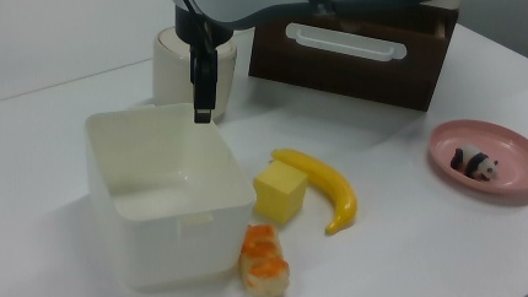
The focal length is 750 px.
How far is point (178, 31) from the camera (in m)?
0.923
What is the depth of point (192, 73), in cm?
94.7
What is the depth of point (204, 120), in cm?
97.2
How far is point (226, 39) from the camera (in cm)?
92.0
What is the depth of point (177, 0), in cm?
88.2
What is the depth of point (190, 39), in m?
0.912
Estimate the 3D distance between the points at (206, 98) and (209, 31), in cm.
9.1
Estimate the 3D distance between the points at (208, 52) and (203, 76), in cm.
3.4
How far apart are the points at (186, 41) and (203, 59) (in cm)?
3.1
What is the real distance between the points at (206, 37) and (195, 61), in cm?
4.8
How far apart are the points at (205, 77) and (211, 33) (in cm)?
5.4
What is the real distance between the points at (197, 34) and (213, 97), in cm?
8.0
